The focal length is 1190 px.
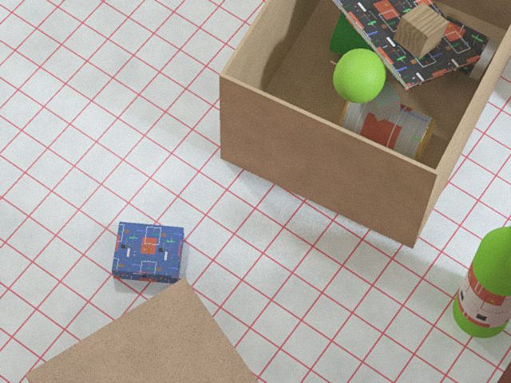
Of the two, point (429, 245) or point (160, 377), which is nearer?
point (160, 377)

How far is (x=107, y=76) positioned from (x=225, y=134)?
0.779 ft

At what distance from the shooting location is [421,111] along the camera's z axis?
1729 millimetres

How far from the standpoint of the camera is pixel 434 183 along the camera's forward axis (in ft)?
4.791

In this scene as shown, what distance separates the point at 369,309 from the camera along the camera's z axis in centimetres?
159.2

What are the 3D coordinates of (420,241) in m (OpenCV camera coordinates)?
(0.227, 0.069, 1.638)

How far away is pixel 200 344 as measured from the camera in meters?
1.505

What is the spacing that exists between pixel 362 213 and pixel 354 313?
0.452 ft

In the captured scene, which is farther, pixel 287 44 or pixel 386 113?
pixel 287 44

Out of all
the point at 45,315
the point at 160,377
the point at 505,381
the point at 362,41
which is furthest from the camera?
the point at 362,41

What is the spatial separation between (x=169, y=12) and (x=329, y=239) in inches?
17.42

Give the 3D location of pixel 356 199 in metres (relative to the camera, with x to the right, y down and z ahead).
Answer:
(0.135, 0.011, 1.593)

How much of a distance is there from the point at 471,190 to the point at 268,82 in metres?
0.331

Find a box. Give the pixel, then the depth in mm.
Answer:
(148, 252), 1593 mm

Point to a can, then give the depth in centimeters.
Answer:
[392, 129], 164.7 centimeters

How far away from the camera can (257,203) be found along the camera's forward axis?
5.446ft

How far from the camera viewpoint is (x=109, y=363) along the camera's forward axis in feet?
4.893

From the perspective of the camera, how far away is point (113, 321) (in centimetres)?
151.6

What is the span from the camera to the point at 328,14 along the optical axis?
1803 mm
